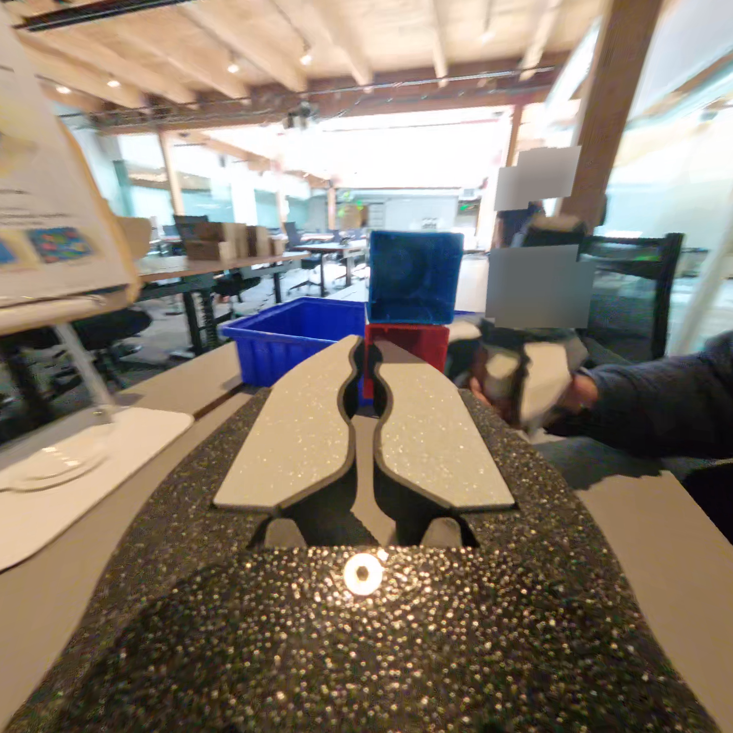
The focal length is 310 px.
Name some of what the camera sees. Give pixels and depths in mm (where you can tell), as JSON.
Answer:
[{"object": "blue bin", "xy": [293, 337]}, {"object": "blue block", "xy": [414, 277], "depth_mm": 114}, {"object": "red block", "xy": [412, 344]}]

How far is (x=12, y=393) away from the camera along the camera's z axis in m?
1.96

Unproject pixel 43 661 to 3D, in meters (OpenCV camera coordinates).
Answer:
(-0.196, 0.179, 0.187)

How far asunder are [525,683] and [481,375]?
25.8 centimetres

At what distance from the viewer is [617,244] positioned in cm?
101.2

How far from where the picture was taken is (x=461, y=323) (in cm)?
27.4

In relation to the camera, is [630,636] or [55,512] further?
[55,512]

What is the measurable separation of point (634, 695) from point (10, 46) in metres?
0.61

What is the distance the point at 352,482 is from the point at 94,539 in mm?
317

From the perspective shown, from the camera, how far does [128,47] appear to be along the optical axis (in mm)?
4521

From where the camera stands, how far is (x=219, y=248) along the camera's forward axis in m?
2.36

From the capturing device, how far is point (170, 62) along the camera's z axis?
15.640 feet

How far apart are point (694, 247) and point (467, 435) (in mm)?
4346

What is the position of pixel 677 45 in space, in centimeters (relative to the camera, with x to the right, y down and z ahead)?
(298.8, -308.8, 295.9)

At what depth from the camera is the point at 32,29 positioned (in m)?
3.53

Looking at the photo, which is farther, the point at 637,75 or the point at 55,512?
the point at 637,75

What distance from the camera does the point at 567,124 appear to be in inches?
181.31

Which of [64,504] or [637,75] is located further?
[637,75]
